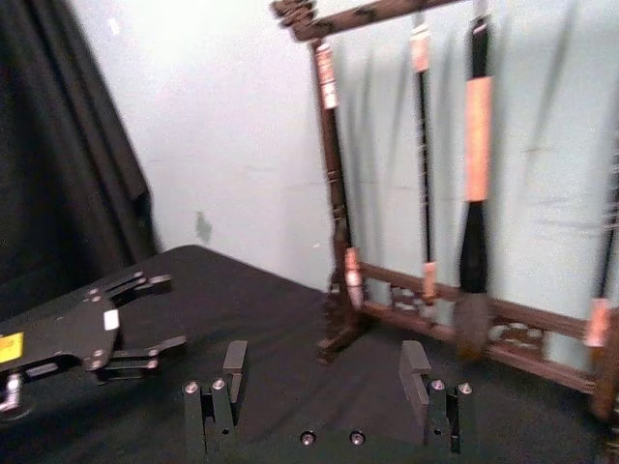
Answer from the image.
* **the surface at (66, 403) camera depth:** 42.9 cm
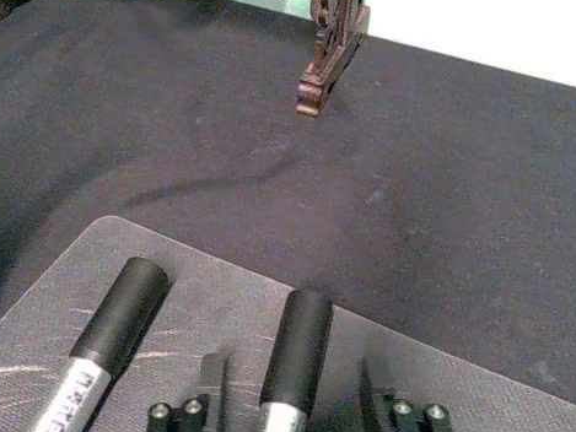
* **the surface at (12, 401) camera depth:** 17.4 cm
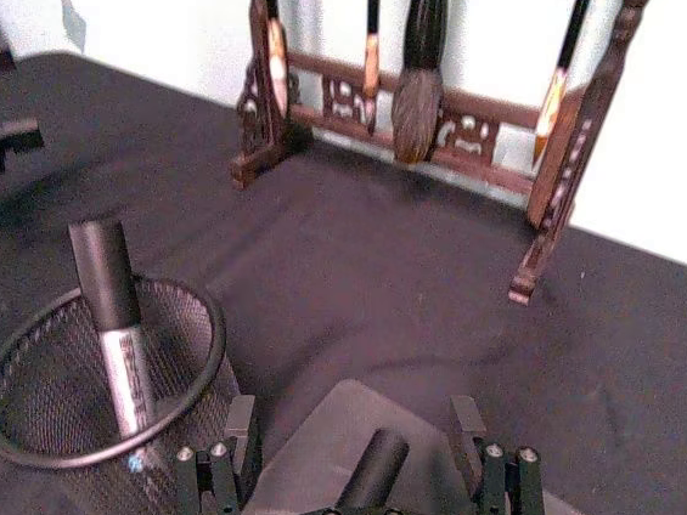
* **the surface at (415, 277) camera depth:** 33.5 cm
